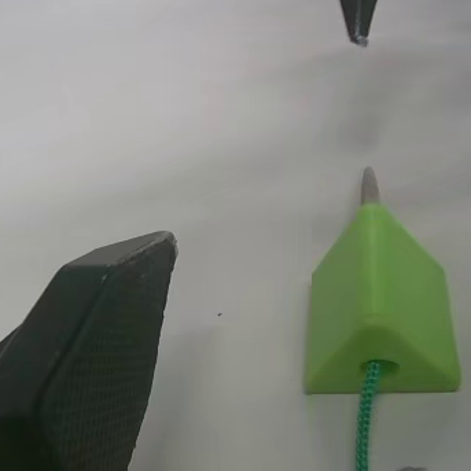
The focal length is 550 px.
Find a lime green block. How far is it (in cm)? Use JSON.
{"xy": [382, 305], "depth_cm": 9.8}
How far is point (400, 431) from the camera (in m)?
0.106
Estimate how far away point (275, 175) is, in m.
0.160
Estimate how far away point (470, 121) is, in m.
0.164
